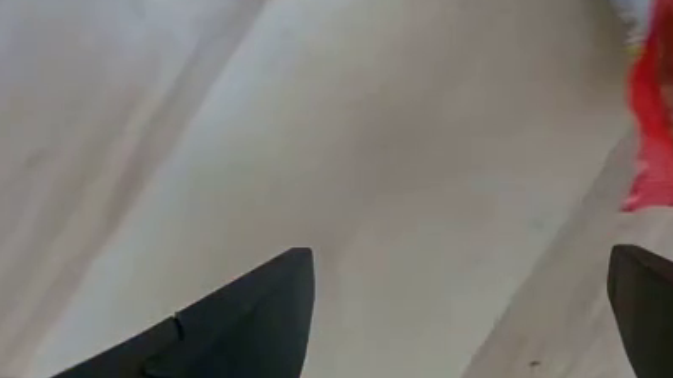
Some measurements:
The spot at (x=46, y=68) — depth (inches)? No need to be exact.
5 in
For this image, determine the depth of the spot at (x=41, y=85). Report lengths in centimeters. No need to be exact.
12 cm
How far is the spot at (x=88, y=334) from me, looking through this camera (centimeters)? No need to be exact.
13 cm
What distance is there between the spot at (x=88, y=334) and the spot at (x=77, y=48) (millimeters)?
63 mm
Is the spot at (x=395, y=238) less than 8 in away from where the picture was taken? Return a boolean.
true
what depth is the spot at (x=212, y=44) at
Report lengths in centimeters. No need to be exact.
12 cm
